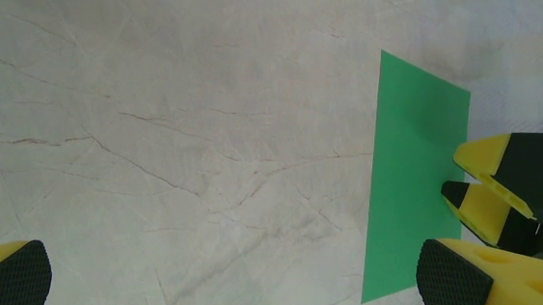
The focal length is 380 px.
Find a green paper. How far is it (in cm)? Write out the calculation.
Position in the image: (421, 114)
Opposite edges: (409, 286), (426, 73)
Apparent size = sqrt((426 - 409)^2 + (286 - 73)^2) = 214 px
Actual size ≈ 18.8 cm
Distance from the camera = focal length * actual size / apparent size = 380 * 18.8 / 214 = 33.4 cm
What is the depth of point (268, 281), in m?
0.21
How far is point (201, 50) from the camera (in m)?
0.18
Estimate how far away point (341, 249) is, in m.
0.26
